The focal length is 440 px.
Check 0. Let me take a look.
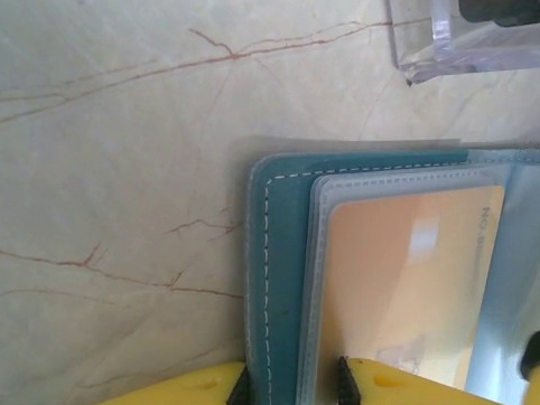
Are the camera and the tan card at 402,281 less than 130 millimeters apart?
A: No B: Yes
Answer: B: Yes
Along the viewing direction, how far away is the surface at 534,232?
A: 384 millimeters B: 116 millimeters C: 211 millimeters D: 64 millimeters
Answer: B: 116 millimeters
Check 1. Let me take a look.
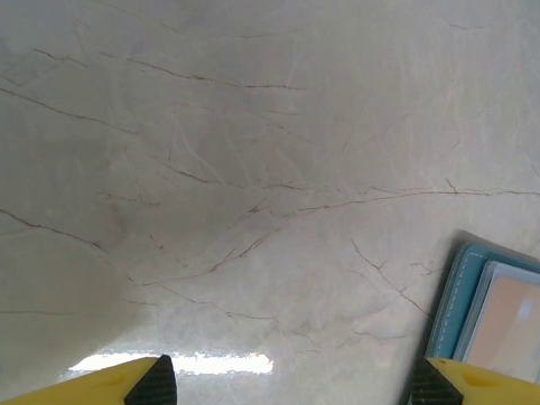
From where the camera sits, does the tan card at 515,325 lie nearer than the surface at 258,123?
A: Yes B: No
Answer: B: No
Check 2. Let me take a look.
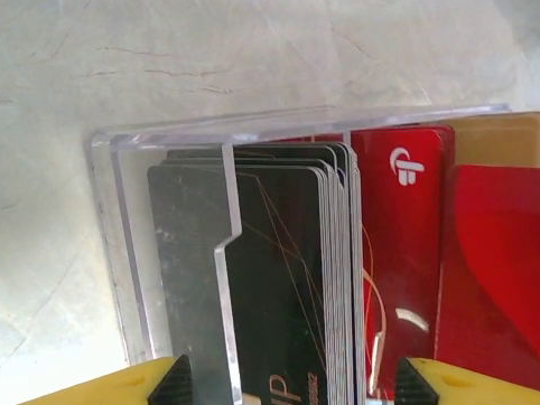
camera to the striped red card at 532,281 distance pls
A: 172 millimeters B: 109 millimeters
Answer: B: 109 millimeters
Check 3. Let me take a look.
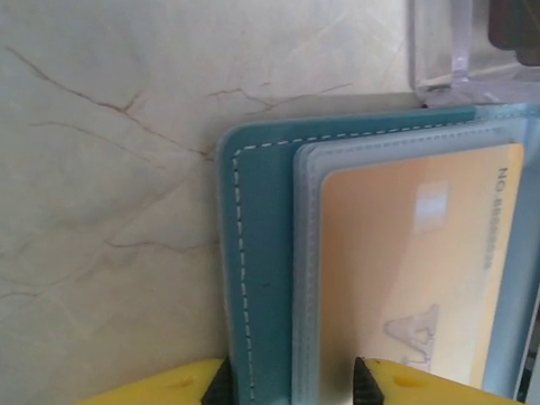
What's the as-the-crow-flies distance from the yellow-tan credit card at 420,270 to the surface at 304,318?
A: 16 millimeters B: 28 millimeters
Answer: B: 28 millimeters
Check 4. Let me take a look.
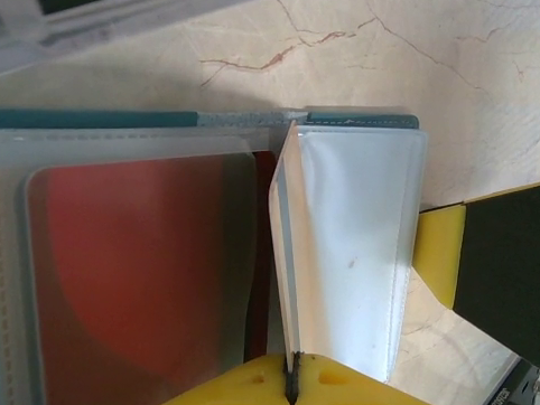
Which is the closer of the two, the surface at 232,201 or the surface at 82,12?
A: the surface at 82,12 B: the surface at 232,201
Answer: A: the surface at 82,12
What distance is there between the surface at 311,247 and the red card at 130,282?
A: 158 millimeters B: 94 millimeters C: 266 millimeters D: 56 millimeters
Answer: D: 56 millimeters
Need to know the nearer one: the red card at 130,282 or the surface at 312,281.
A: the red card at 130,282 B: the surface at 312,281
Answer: A: the red card at 130,282
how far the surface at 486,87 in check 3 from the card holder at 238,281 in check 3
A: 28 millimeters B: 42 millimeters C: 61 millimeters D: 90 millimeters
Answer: C: 61 millimeters
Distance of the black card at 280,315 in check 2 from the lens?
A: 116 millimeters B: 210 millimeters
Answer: A: 116 millimeters
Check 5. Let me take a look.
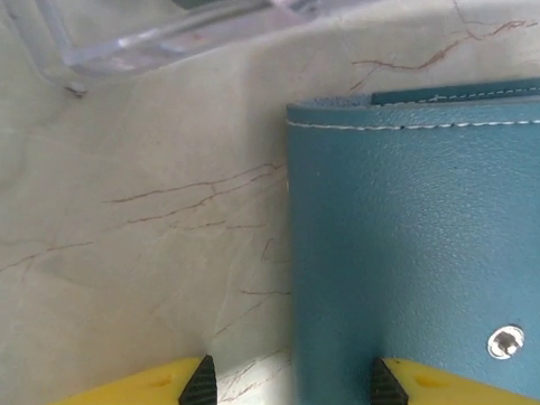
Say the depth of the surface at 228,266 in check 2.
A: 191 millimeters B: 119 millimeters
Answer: B: 119 millimeters
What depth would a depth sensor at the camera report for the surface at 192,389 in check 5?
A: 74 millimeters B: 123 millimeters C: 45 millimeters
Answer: A: 74 millimeters
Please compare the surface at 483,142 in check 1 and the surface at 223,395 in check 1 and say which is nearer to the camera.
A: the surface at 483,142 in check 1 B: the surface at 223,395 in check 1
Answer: B: the surface at 223,395 in check 1
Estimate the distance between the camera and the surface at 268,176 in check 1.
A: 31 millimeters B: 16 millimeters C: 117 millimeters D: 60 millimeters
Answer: C: 117 millimeters
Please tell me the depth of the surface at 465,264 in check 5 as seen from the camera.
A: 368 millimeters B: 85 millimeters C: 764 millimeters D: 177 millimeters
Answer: B: 85 millimeters
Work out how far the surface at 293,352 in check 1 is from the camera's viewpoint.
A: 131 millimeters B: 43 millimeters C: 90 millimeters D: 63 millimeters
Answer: A: 131 millimeters
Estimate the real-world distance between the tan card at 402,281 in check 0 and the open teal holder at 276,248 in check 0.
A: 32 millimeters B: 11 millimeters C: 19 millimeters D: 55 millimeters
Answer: A: 32 millimeters
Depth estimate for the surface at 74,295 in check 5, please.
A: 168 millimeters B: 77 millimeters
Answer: B: 77 millimeters
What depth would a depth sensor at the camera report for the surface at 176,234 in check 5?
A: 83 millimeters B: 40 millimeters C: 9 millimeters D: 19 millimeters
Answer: A: 83 millimeters
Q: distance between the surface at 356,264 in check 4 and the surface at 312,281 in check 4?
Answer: 20 millimeters.
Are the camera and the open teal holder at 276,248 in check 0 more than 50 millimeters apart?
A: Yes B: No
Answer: A: Yes
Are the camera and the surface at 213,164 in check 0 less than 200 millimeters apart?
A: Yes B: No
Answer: A: Yes
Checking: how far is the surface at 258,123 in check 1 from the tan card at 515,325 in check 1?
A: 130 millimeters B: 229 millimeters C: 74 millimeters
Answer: A: 130 millimeters
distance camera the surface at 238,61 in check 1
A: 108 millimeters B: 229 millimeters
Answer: A: 108 millimeters
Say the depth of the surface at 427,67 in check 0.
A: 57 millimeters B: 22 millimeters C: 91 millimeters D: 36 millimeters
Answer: C: 91 millimeters
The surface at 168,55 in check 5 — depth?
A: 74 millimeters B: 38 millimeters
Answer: A: 74 millimeters
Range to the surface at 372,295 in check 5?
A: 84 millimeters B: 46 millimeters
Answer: A: 84 millimeters
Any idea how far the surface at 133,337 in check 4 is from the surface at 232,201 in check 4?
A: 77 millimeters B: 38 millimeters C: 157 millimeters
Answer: B: 38 millimeters
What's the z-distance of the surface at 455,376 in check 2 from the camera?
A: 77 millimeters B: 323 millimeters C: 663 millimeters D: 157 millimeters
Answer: A: 77 millimeters
